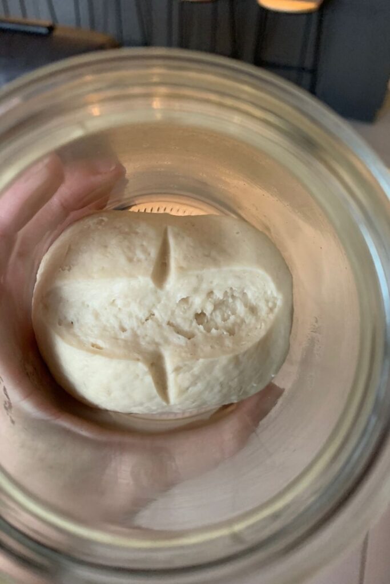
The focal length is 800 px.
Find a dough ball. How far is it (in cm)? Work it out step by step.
Position in the image: (163, 311)
Edges: (32, 311), (290, 312)
Size in pixels = √((290 - 32)² + (312 - 311)²) = 258 px
Actual size ≈ 6.3 cm
Depth = focal length × actual size / size in pixels = 800 × 6.3 / 258 = 19.5 cm
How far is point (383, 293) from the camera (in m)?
0.19
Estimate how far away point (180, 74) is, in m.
0.19
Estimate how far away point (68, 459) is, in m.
0.20
